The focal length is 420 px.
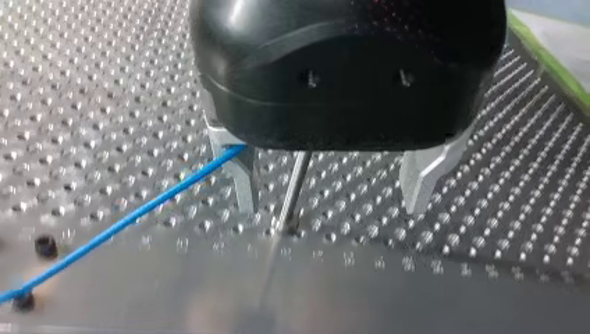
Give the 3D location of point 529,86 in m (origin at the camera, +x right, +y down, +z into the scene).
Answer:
(0.289, -0.112, 0.533)

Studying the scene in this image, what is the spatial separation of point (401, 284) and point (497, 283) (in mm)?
69

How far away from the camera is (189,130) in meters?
0.318

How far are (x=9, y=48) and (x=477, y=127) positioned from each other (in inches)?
16.71

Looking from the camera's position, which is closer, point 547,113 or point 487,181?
point 487,181

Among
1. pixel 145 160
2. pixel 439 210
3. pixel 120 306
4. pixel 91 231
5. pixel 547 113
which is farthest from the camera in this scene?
pixel 547 113

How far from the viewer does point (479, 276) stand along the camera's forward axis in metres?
0.277

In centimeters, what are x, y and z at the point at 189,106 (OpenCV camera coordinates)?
(-8.7, -5.6, 34.0)

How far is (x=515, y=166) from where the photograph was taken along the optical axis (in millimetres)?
386

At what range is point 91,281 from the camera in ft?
0.699

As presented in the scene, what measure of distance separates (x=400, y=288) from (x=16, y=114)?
10.89 inches

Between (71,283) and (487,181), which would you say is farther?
(487,181)

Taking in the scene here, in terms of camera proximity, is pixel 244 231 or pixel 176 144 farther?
pixel 176 144

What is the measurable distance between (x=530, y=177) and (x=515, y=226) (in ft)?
0.245

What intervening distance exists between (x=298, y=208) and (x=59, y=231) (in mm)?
141

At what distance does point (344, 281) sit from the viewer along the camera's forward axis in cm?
24.8

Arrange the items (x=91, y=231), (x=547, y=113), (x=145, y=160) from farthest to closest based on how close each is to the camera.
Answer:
1. (x=547, y=113)
2. (x=145, y=160)
3. (x=91, y=231)

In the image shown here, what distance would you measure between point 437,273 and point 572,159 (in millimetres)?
249

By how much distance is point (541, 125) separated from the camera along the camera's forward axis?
46.1cm

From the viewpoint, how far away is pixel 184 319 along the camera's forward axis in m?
0.210

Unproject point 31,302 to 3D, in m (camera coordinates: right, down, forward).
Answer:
(-0.125, 0.059, 0.198)

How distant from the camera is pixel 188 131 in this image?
316mm

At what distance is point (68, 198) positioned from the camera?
0.247m
